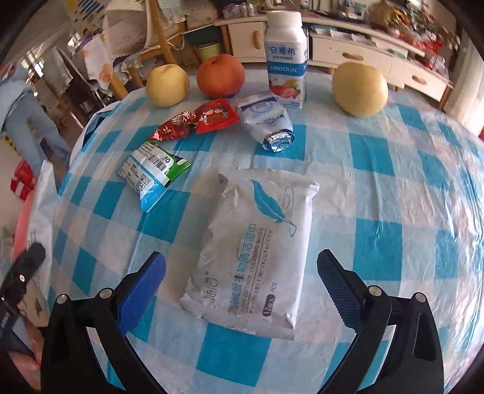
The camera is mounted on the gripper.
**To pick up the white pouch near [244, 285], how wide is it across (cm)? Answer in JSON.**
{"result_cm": 8.1}

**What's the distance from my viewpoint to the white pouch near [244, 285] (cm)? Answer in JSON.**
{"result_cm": 12.8}

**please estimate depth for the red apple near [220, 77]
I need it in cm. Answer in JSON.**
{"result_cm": 22.5}

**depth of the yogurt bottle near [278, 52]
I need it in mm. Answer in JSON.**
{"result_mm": 161}

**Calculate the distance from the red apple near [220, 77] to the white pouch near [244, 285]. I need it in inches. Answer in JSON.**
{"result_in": 10.2}

